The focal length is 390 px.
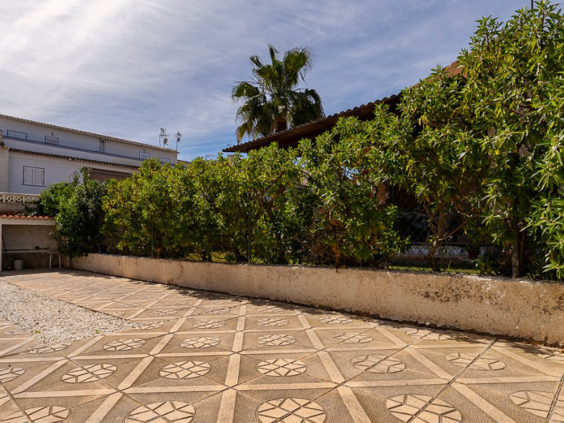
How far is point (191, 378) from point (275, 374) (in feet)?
2.34

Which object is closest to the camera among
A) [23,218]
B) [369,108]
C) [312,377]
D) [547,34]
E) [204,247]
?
[312,377]

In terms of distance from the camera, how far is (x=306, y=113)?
49.1 feet

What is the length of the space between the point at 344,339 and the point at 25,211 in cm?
1433

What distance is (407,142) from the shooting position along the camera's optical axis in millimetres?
5103

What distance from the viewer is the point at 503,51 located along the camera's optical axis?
469cm

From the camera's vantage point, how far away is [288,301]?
653 centimetres

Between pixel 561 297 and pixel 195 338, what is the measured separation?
12.7 feet

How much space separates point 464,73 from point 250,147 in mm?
9033

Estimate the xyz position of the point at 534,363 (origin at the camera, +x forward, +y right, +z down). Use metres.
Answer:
(3.65, 2.23, 1.38)

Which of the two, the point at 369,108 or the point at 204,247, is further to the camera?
the point at 369,108

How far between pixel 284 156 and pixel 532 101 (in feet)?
11.5

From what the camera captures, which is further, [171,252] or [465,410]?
[171,252]

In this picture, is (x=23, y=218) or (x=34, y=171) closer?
(x=23, y=218)

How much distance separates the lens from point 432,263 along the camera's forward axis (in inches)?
212

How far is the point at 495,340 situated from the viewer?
4.37 meters

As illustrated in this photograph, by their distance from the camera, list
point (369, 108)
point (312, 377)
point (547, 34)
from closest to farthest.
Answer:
point (312, 377) → point (547, 34) → point (369, 108)

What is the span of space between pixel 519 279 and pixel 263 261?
404 cm

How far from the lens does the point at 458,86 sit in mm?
5083

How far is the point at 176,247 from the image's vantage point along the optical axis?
8837 mm

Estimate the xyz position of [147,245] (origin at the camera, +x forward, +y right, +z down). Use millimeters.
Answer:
(9839, -3599, 904)

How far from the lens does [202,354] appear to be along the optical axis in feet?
12.3

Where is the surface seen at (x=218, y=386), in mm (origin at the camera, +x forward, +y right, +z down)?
(2990, -530, 1404)
